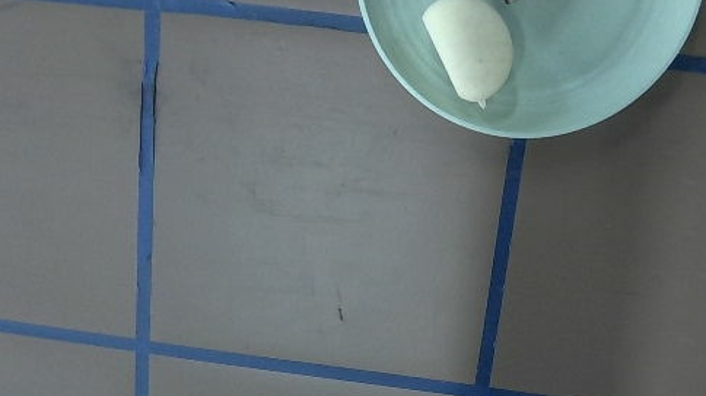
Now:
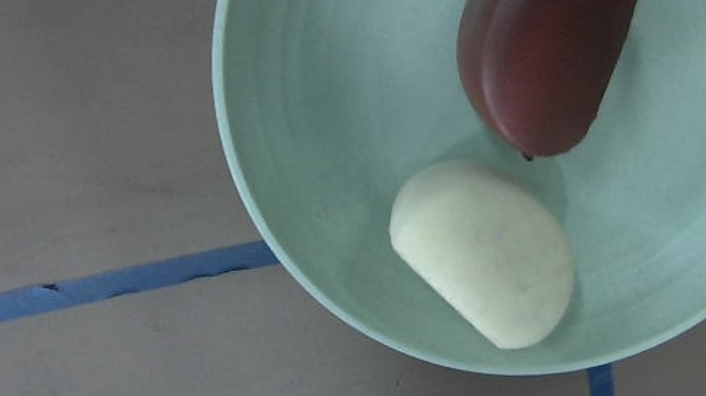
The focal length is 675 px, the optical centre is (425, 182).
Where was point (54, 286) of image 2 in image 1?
[233, 3]
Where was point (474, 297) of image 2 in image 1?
[454, 57]
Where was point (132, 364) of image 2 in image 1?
[255, 65]
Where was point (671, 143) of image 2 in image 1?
[591, 34]
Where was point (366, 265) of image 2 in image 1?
[403, 41]
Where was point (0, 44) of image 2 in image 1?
out of view
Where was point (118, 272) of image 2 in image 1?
[270, 7]
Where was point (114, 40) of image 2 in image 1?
out of view
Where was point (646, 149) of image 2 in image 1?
[577, 33]
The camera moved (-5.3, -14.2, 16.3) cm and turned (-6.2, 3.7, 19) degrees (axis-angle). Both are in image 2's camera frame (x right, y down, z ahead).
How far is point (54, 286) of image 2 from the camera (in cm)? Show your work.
In image 1: (233, 3)
Lens distortion: small
Without the rotation = (233, 3) rotated by (6.2, -3.7, -19) degrees = (116, 3)
Disparity in y = 3 - 286 = -283 px
Pixels from centre = 3 - 182 = -179 px
Depth = (focal length * move down - pixels from centre * move ahead) / disparity = (675 * (-14.2) - (-179) * 16.3) / (-283) = (-9585 - (-2917.7)) / (-283) = -6667.3 / (-283) = 23.6 cm
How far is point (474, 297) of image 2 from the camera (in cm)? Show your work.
In image 1: (454, 57)
Lens distortion: small
Without the rotation = (454, 57) rotated by (6.2, -3.7, -19) degrees = (356, -15)
Disparity in y = -15 - 297 = -312 px
Pixels from centre = -15 - 182 = -197 px
Depth = (focal length * move down - pixels from centre * move ahead) / disparity = (675 * (-14.2) - (-197) * 16.3) / (-312) = (-9585 - (-3211.1)) / (-312) = -6373.9 / (-312) = 20.4 cm
